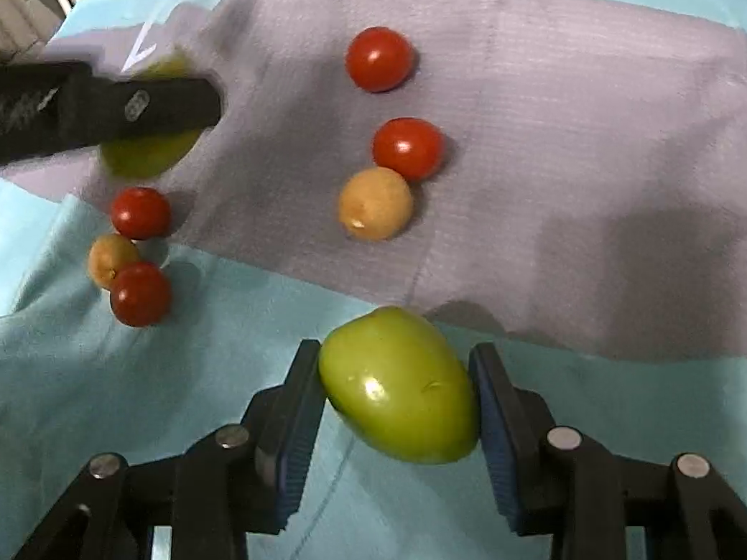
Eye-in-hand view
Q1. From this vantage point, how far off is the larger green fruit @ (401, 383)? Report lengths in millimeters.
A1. The camera is 93 mm from the larger green fruit @ (401, 383).

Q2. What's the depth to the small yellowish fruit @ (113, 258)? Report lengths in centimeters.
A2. Roughly 16.3 cm.

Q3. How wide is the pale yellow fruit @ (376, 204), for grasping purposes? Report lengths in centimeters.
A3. 2.7 cm, roughly.

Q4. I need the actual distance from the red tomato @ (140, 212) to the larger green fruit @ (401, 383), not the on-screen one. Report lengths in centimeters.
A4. Somewhere around 15.1 cm.

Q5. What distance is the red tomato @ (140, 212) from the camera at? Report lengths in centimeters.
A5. Approximately 17.5 cm.

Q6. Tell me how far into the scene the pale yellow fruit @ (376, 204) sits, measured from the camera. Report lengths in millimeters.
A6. 151 mm, roughly.

